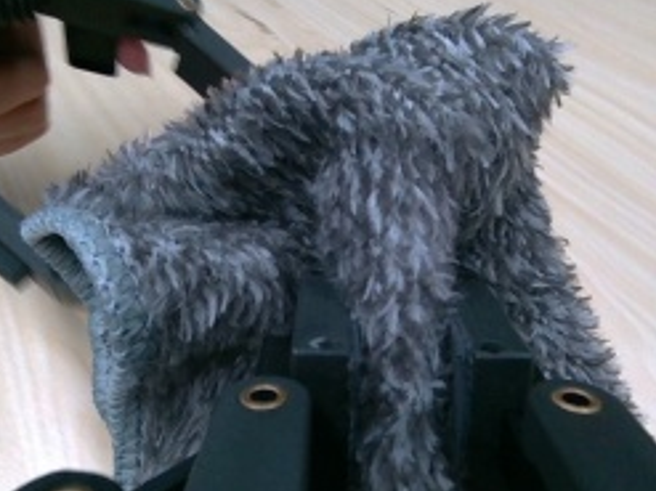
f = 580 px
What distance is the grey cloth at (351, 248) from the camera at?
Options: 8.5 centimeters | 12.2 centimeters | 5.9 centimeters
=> 8.5 centimeters
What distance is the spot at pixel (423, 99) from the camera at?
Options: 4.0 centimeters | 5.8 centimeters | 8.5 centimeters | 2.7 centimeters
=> 8.5 centimeters
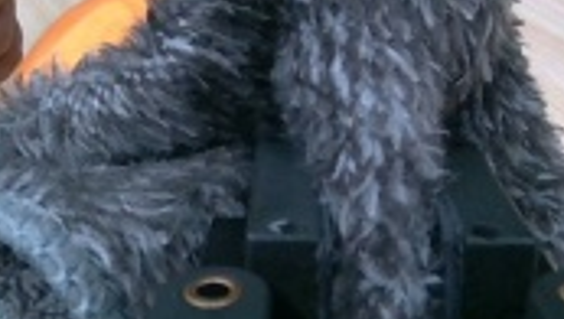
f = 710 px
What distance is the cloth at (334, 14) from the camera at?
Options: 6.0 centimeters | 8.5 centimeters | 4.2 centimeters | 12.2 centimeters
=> 8.5 centimeters
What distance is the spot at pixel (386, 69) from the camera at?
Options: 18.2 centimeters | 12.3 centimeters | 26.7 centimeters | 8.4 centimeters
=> 8.4 centimeters
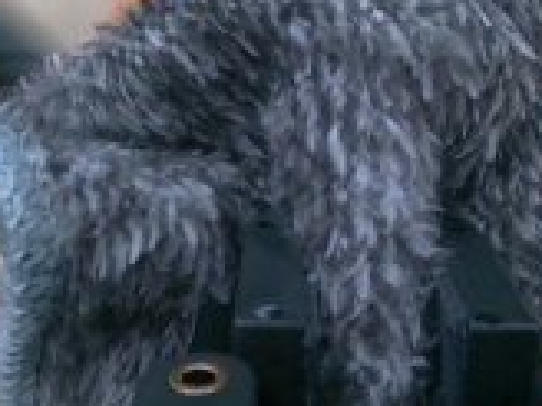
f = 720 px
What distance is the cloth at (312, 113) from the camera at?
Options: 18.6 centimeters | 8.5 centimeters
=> 8.5 centimeters
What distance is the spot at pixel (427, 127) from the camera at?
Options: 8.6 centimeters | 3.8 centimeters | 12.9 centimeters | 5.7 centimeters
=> 8.6 centimeters
